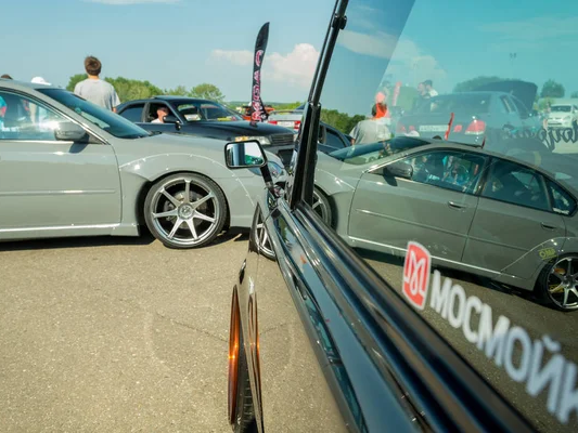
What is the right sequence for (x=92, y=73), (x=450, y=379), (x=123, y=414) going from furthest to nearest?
(x=92, y=73) > (x=123, y=414) > (x=450, y=379)

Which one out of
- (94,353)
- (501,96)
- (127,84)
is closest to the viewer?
(501,96)

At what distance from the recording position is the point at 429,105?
1039 millimetres

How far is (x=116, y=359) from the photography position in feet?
9.40

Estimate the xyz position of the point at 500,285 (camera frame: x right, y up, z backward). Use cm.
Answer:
(33, -11, -76)

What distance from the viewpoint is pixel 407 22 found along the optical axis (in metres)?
1.13

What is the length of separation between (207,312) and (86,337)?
0.80 meters

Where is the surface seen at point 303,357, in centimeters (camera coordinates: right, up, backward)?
(3, -29, -101)

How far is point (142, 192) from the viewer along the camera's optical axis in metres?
4.74

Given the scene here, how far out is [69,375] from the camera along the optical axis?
2.71 m

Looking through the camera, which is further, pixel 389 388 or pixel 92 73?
pixel 92 73

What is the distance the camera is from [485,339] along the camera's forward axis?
2.35 ft

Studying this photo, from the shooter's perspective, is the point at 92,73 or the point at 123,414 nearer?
the point at 123,414

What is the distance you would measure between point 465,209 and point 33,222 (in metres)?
4.52

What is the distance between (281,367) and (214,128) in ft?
25.3

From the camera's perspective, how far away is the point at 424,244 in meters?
0.93

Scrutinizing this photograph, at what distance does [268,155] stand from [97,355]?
9.22 ft

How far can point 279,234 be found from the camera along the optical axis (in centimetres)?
153

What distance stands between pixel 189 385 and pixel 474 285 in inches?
85.0

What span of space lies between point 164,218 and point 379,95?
384cm

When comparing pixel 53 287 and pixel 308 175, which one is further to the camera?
pixel 53 287

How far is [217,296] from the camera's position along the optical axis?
149 inches

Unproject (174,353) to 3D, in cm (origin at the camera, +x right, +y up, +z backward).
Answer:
(-68, -81, -294)
